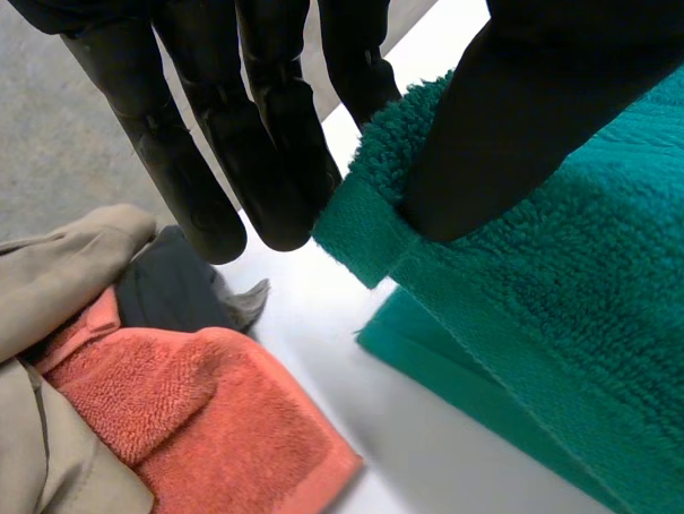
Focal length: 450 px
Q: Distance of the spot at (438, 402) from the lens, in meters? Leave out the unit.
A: 0.208
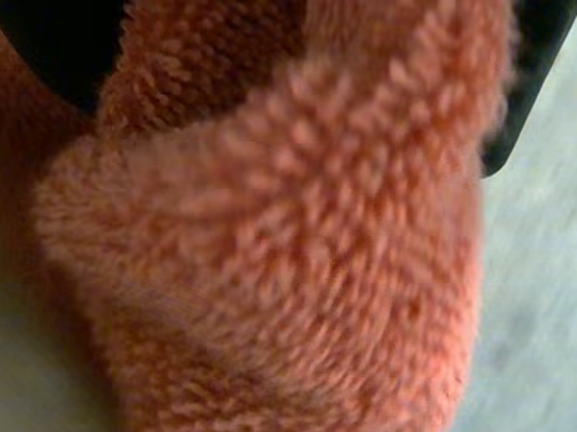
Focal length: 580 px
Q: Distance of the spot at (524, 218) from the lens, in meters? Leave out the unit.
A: 0.473
